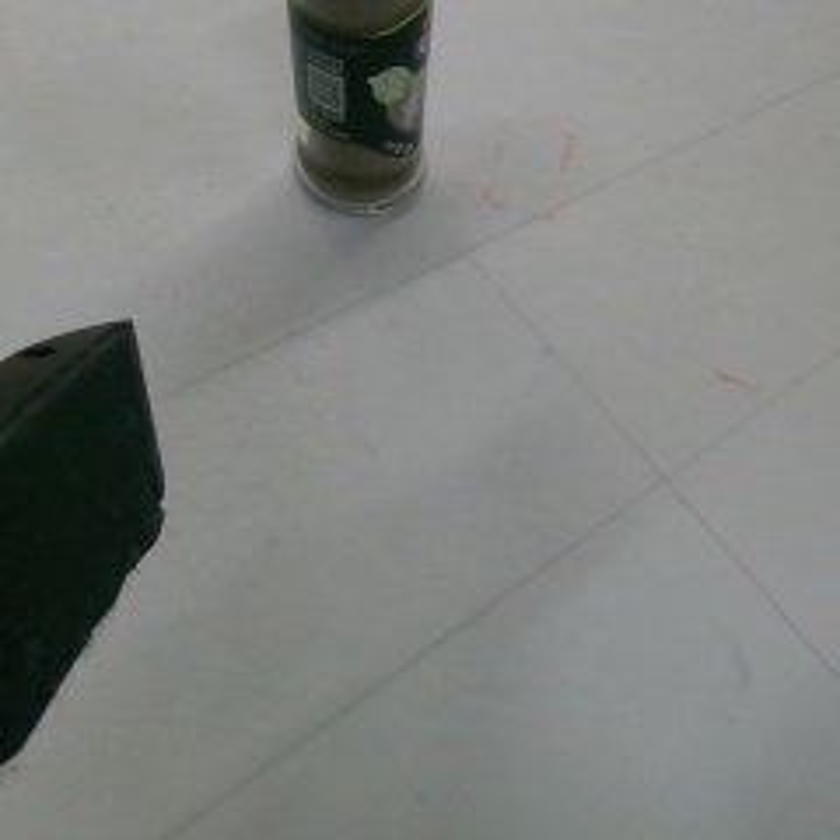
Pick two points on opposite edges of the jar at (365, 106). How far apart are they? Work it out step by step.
True size ≈ 3.4 cm
Edge pixels: (299, 106), (425, 106)
Size in the image = 425 - 299 = 126 px
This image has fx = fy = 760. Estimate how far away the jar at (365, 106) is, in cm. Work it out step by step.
Distance = focal length * true size / size in the image = 760 * 3.4 / 126 = 20.5 cm
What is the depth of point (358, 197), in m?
0.228
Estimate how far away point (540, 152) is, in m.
0.259
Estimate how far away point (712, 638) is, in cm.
18.3
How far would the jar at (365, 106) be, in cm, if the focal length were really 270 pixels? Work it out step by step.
Distance = focal length * true size / size in the image = 270 * 3.4 / 126 = 7.3 cm
